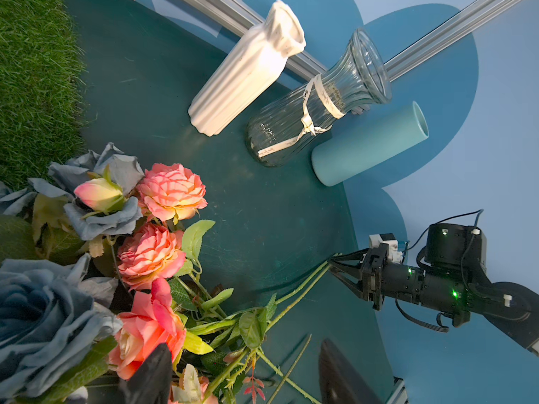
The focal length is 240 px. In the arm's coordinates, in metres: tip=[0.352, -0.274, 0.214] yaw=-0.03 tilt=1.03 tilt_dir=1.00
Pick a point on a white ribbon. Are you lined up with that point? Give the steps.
White ribbon: pixel (315, 83)
Where the gripper would land if it went straight down: (149, 329)
Offset right in the image ≈ 0.169 m
Offset up in the image ≈ 0.286 m
Image right, in the arm's axes = (cos(yaw), sin(yaw)) = (cos(-0.03), sin(-0.03)) = (1.000, -0.030)
Image up, in the arm's axes = (-sin(yaw), cos(yaw)) = (0.030, 1.000)
Move = offset right · image right + offset up · image up = 0.169 · (1.000, -0.030) + 0.286 · (0.030, 1.000) = (0.178, 0.281) m
Goal = tip + move = (0.352, -0.274) + (0.178, 0.281) = (0.530, 0.007) m
Length of the move = √(0.178² + 0.281²) = 0.333 m
Lined up (within 0.02 m)? 0.333 ≥ 0.02, so no
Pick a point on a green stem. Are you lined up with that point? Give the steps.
Green stem: pixel (298, 387)
Where the gripper would land if it went straight down: (149, 329)
Offset right in the image ≈ 0.276 m
Offset up in the image ≈ -0.096 m
Image right, in the arm's axes = (cos(yaw), sin(yaw)) = (cos(-0.03), sin(-0.03)) = (1.000, -0.030)
Image up, in the arm's axes = (-sin(yaw), cos(yaw)) = (0.030, 1.000)
Move = offset right · image right + offset up · image up = 0.276 · (1.000, -0.030) + (-0.096) · (0.030, 1.000) = (0.273, -0.104) m
Goal = tip + move = (0.352, -0.274) + (0.273, -0.104) = (0.625, -0.378) m
Length of the move = √(0.273² + (-0.104)²) = 0.292 m
Lined up (within 0.02 m)? 0.292 ≥ 0.02, so no
